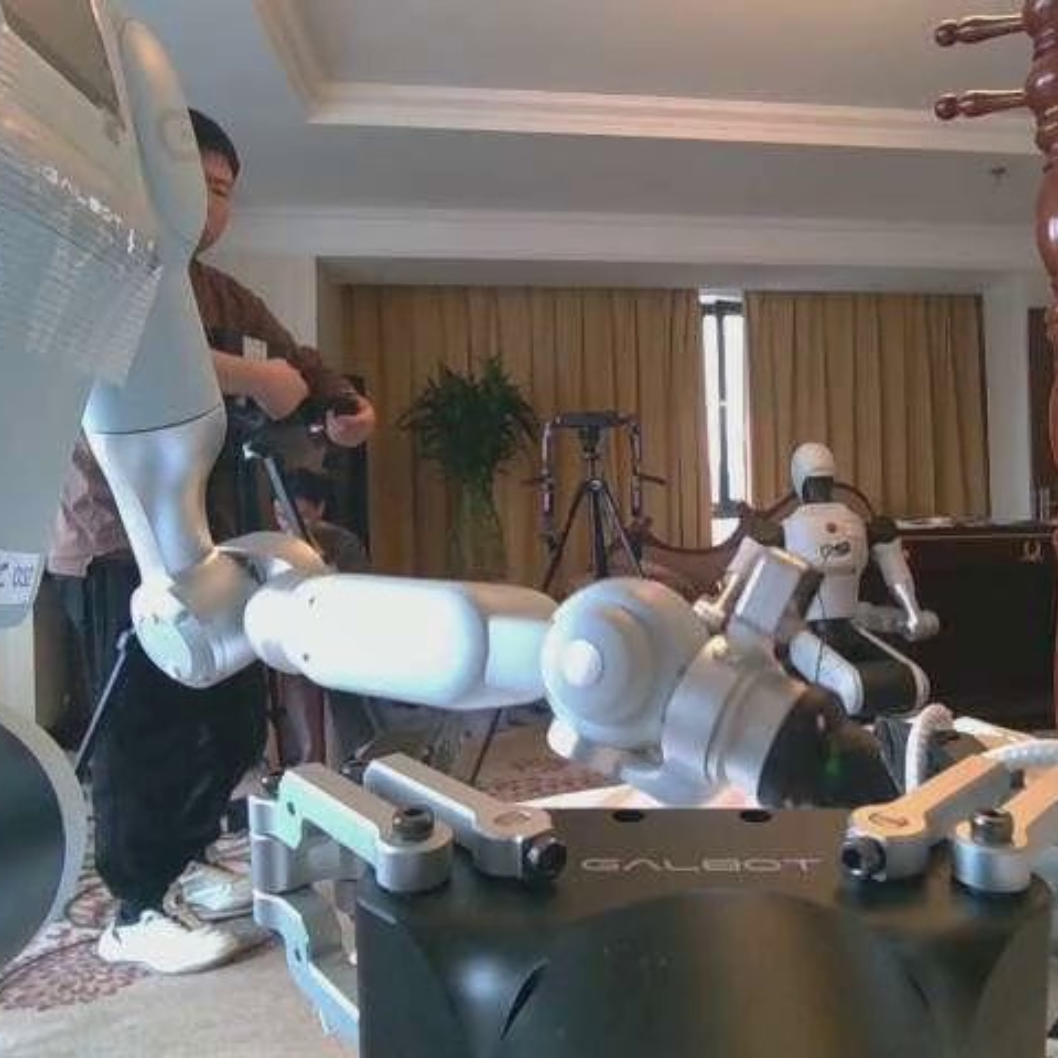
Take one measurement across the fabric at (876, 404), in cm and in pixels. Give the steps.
Physical span ≈ 151.8 cm
Edge pixels: (752, 404), (984, 404)
Span in pixels = 984 − 752 = 232 px
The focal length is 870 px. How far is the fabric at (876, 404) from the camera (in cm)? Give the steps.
Distance from the camera = focal length × physical span / span in pixels = 870 × 151.8 / 232 = 569.2 cm
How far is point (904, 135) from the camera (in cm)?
380.4
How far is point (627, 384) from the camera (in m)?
5.259
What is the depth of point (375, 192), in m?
4.245
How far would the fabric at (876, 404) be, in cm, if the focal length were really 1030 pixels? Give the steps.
Distance from the camera = focal length × physical span / span in pixels = 1030 × 151.8 / 232 = 673.9 cm
